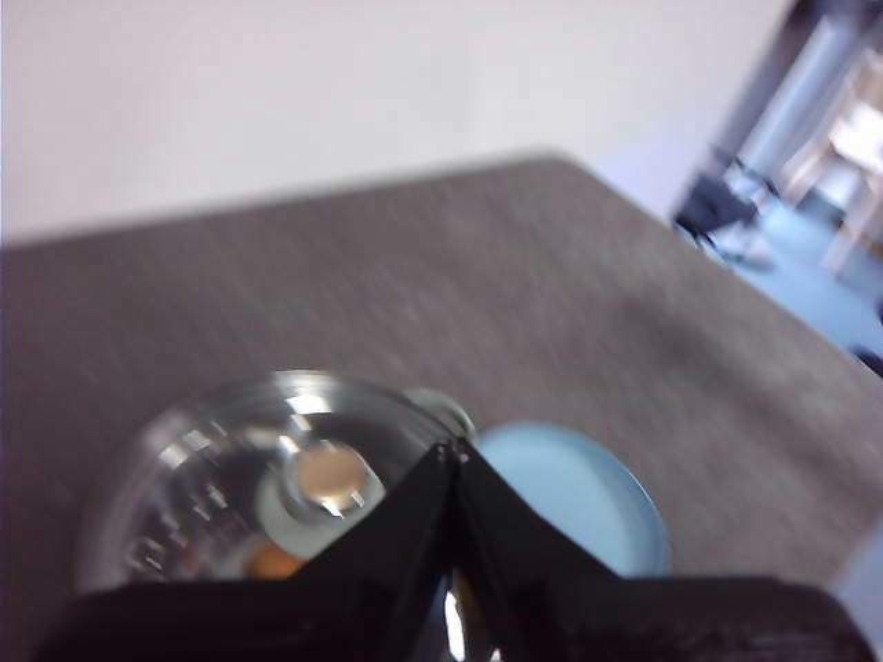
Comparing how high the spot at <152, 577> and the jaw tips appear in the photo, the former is lower.
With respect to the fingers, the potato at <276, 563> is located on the left.
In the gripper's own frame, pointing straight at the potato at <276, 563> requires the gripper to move down.
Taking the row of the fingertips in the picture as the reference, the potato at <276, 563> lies below it.
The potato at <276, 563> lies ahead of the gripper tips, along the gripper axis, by 203mm.
